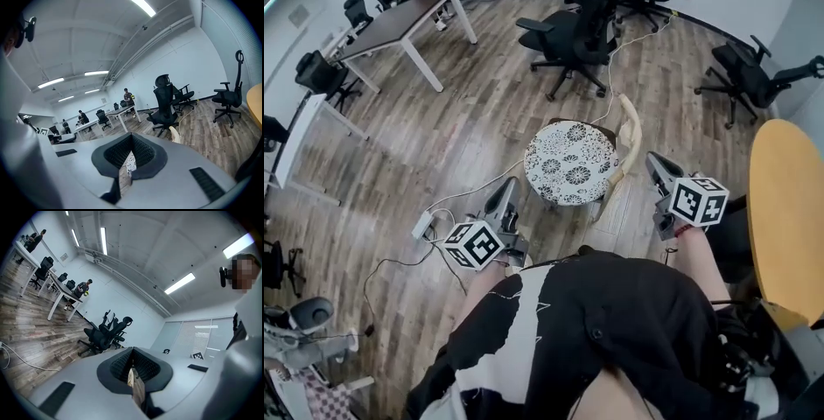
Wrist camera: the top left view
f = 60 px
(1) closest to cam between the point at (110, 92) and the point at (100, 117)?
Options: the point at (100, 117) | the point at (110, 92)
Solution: the point at (100, 117)
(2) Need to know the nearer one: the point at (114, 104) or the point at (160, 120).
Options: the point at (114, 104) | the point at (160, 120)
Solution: the point at (160, 120)
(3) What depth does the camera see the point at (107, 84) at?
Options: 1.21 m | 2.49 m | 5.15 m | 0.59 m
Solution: 5.15 m
